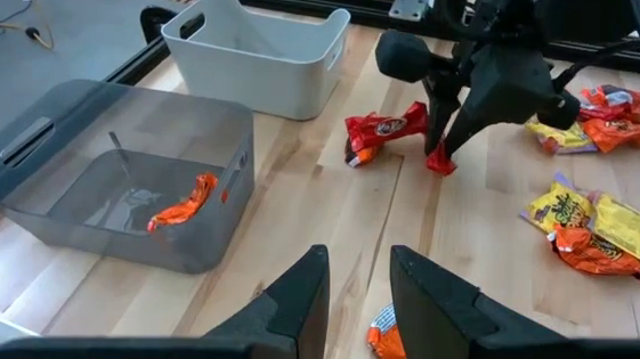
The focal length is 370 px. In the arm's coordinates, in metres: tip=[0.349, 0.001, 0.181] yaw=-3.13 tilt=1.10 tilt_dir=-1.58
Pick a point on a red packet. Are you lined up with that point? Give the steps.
Red packet: at (438, 162)
Going straight down, the gripper lands: below the image
Offset right in the image ≈ 0.111 m
Offset up in the image ≈ 0.221 m
Image right, in the arm's axes = (cos(yaw), sin(yaw)) = (cos(-3.13), sin(-3.13)) = (-1.000, -0.012)
Image up, in the arm's axes = (-sin(yaw), cos(yaw)) = (0.012, -1.000)
Move = offset right * image right + offset up * image up = 0.111 * (-1.000, -0.012) + 0.221 * (0.012, -1.000) = (-0.108, -0.222) m
Goal = tip + move = (0.349, 0.001) + (-0.108, -0.222) = (0.241, -0.221) m
Length of the move = sqrt((-0.108)^2 + (-0.222)^2) = 0.247 m
Lined up (within 0.02 m)? 0.247 >= 0.02, so no
